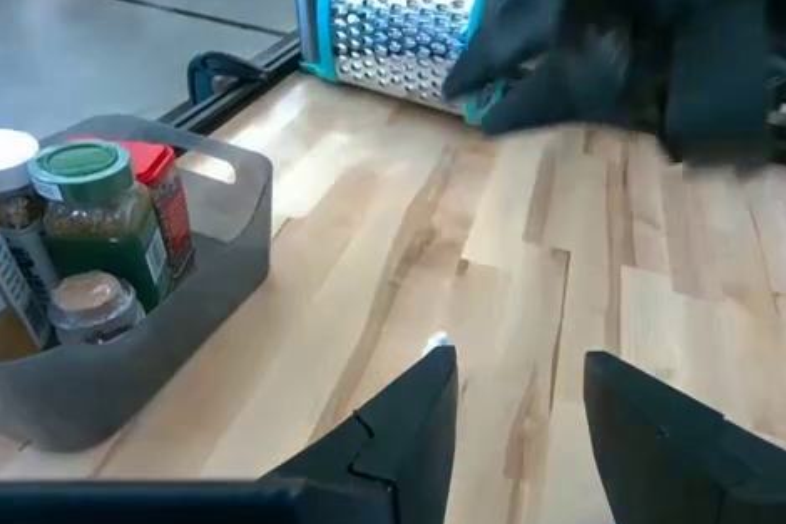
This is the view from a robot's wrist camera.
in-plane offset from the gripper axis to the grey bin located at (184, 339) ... left by 7.1 inches, down by 3.4 inches
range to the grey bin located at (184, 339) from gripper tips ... 10.8 inches
